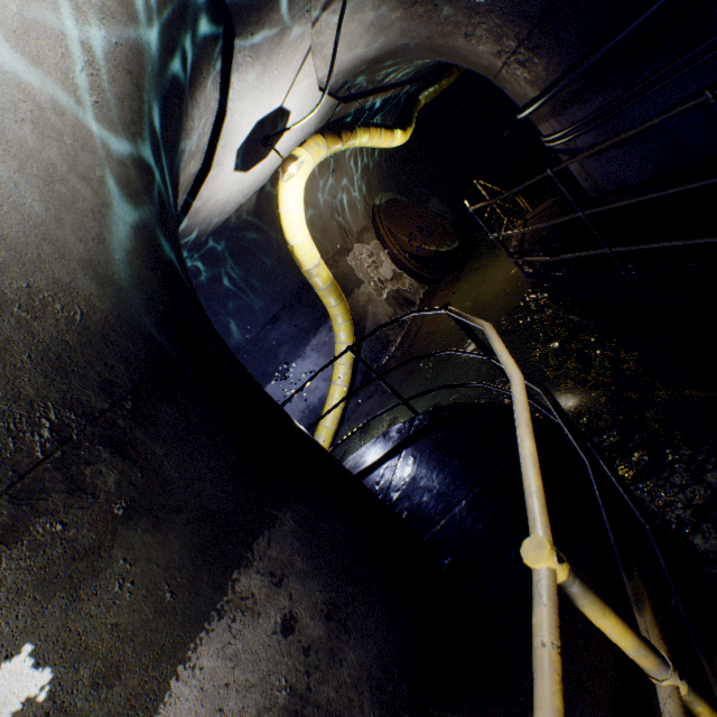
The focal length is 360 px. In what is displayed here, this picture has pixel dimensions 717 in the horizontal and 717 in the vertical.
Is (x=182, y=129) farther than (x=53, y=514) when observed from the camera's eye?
Yes

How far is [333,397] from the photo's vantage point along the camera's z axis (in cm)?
766

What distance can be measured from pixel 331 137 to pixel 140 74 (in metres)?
4.66

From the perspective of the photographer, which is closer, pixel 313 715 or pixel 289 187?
pixel 313 715

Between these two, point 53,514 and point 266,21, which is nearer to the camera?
point 53,514

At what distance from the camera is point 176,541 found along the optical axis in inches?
59.9

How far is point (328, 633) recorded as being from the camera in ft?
5.84

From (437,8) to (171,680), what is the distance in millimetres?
5724

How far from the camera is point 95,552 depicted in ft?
4.36

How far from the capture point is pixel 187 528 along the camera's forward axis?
5.15 ft

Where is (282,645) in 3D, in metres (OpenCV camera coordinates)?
(-0.34, 1.30, 1.62)

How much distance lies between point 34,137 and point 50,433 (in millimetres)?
1157

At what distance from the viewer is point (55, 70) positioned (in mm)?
1479

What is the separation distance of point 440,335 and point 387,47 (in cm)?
538

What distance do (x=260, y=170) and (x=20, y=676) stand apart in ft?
18.4

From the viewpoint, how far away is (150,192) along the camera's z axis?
2.16 meters

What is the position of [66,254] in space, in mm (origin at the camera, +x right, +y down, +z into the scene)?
(-1218, -432, 1496)

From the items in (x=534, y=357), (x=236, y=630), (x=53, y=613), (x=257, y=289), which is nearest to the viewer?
(x=53, y=613)

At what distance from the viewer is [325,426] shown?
25.0ft

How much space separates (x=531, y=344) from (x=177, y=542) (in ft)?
18.1

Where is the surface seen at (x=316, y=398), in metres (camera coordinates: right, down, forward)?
(-0.96, 0.91, 8.16)

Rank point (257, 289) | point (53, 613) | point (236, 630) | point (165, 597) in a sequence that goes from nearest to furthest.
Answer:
1. point (53, 613)
2. point (165, 597)
3. point (236, 630)
4. point (257, 289)

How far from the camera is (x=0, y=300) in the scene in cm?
129
